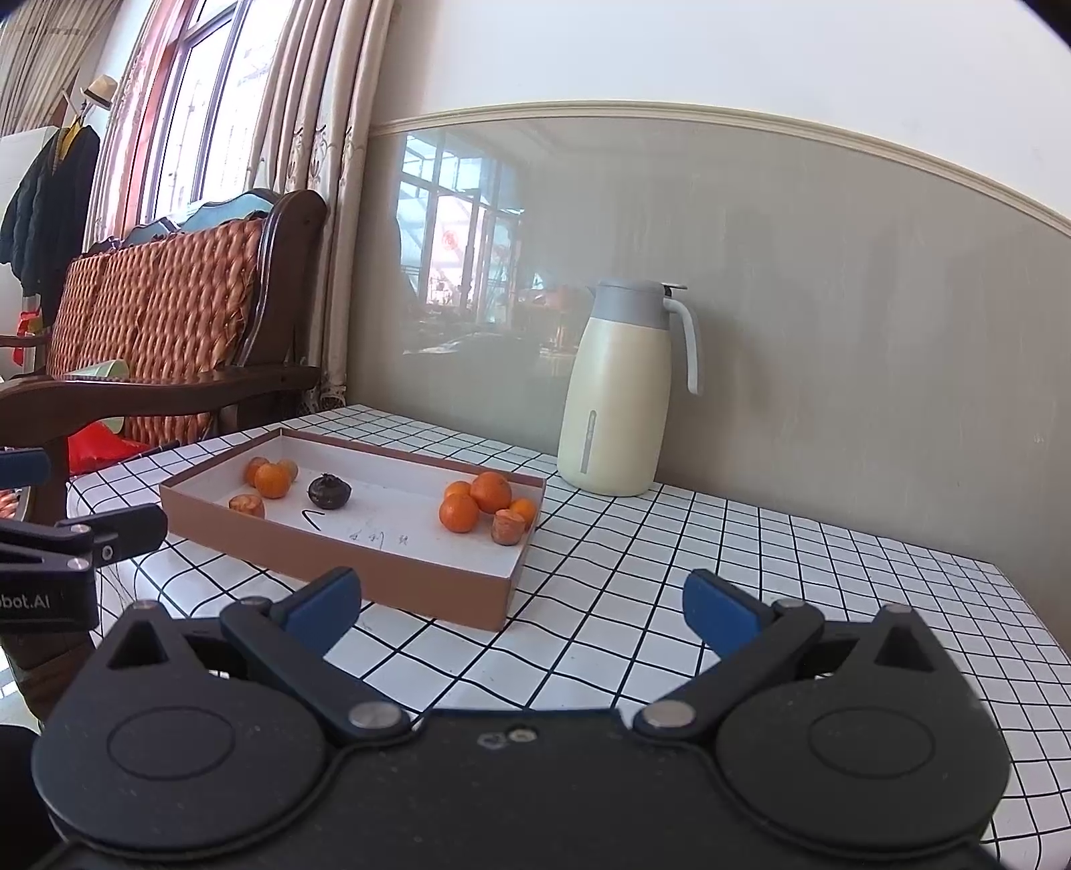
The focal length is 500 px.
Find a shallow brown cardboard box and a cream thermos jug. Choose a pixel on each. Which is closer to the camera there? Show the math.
Shallow brown cardboard box: pixel (375, 576), depth ≈ 35.1 cm
Cream thermos jug: pixel (620, 402), depth ≈ 60.2 cm
Depths: 35.1 < 60.2
Answer: shallow brown cardboard box
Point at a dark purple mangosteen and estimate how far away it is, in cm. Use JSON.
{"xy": [328, 490], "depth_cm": 48.1}
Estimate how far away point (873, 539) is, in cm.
58.0
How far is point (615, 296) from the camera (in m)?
0.587
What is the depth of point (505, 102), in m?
0.728
